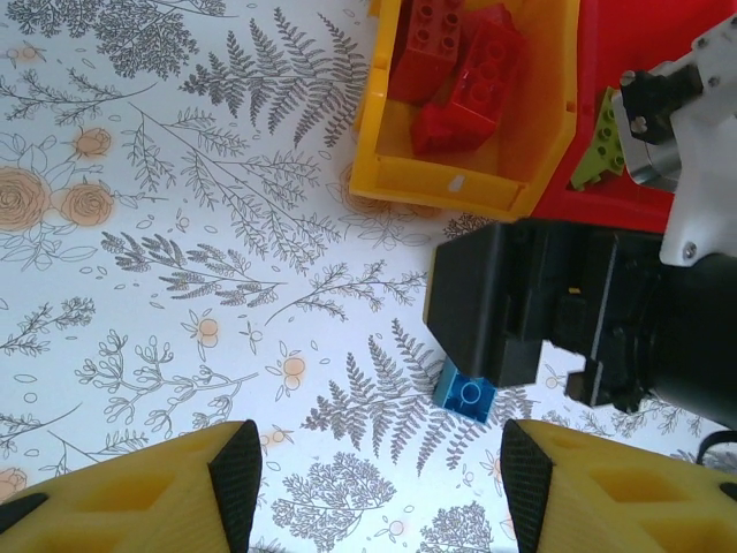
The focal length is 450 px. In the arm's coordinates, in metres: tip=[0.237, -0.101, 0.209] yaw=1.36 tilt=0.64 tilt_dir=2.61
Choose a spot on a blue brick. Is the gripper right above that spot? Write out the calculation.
Blue brick: at (466, 396)
Going straight down, the gripper lands at: (306, 379)
Offset right in the image ≈ 0.100 m
Offset up in the image ≈ -0.012 m
Image right, in the arm's axes = (cos(yaw), sin(yaw)) = (cos(1.36), sin(1.36)) = (0.209, 0.978)
Image up, in the arm's axes = (-sin(yaw), cos(yaw)) = (-0.978, 0.209)
Move = offset right * image right + offset up * image up = 0.100 * (0.209, 0.978) + (-0.012) * (-0.978, 0.209) = (0.033, 0.095) m
Target = tip + move = (0.237, -0.101) + (0.033, 0.095) = (0.270, -0.006) m
Length of the move = sqrt(0.033^2 + 0.095^2) = 0.101 m
Lined up (within 0.02 m)? 0.101 >= 0.02, so no
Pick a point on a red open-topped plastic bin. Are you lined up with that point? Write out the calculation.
Red open-topped plastic bin: at (643, 33)
Going straight down, the gripper lands at: (306, 379)
Offset right in the image ≈ 0.249 m
Offset up in the image ≈ 0.253 m
Image right, in the arm's axes = (cos(yaw), sin(yaw)) = (cos(1.36), sin(1.36)) = (0.209, 0.978)
Image up, in the arm's axes = (-sin(yaw), cos(yaw)) = (-0.978, 0.209)
Move = offset right * image right + offset up * image up = 0.249 * (0.209, 0.978) + 0.253 * (-0.978, 0.209) = (-0.195, 0.296) m
Target = tip + move = (0.237, -0.101) + (-0.195, 0.296) = (0.042, 0.195) m
Length of the move = sqrt((-0.195)^2 + 0.296^2) = 0.354 m
Lined up (within 0.02 m)? 0.354 >= 0.02, so no
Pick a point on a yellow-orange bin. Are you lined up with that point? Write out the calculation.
Yellow-orange bin: at (498, 181)
Going straight down, the gripper lands at: (306, 379)
Offset right in the image ≈ 0.112 m
Offset up in the image ≈ 0.120 m
Image right, in the arm's axes = (cos(yaw), sin(yaw)) = (cos(1.36), sin(1.36)) = (0.209, 0.978)
Image up, in the arm's axes = (-sin(yaw), cos(yaw)) = (-0.978, 0.209)
Move = offset right * image right + offset up * image up = 0.112 * (0.209, 0.978) + 0.120 * (-0.978, 0.209) = (-0.094, 0.135) m
Target = tip + move = (0.237, -0.101) + (-0.094, 0.135) = (0.143, 0.034) m
Length of the move = sqrt((-0.094)^2 + 0.135^2) = 0.165 m
Lined up (within 0.02 m)? 0.165 >= 0.02, so no
